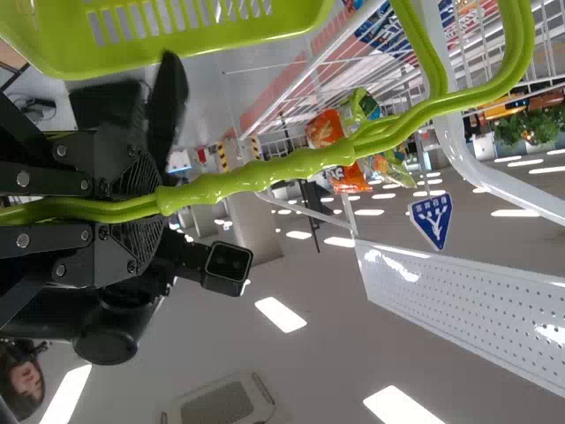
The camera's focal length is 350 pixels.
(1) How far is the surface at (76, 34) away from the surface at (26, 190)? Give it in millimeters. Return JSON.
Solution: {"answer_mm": 248}
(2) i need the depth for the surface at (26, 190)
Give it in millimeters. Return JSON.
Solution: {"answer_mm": 118}
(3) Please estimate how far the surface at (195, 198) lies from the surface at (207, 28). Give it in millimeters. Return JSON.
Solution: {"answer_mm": 246}
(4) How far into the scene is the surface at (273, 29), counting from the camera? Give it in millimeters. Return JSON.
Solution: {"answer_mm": 338}
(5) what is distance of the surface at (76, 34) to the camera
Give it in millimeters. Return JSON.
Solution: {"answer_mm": 298}
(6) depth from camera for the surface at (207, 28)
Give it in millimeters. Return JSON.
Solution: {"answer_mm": 329}
